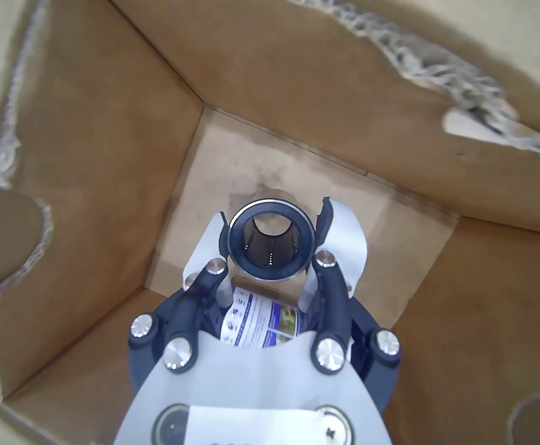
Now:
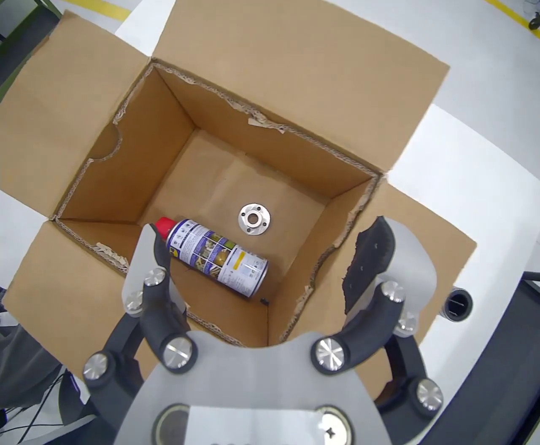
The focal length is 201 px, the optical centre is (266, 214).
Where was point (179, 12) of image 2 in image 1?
out of view
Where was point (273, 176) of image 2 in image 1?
[364, 186]
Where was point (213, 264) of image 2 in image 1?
hidden
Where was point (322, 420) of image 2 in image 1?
on the gripper
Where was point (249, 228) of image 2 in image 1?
hidden
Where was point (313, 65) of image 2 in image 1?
out of view
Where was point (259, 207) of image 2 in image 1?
hidden
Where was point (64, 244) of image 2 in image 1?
out of view
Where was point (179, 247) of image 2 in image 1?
hidden
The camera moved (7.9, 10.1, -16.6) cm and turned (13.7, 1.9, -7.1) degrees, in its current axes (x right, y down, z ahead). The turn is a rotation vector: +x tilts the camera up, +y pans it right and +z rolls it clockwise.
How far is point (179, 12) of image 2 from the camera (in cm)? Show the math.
Match in image 1: out of view, so can't triangulate
Estimated depth ≈ 21.6 cm
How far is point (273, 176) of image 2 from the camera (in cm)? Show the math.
Match in image 1: (364, 186)
Lens distortion: small
Corrected for the turn = (364, 186) rotated by (-13.7, -1.9, 7.1) degrees = (356, 246)
Disparity in x = 356 - 273 = 83 px
Pixels from centre = 356 - 266 = 90 px
Depth = (focal length · move right - pixels from centre · move ahead) / disparity = (201 · 7.9 - 90 · (-16.6)) / 83 = (1587.9 - (-1494)) / 83 = 3081.9 / 83 = 37.1 cm
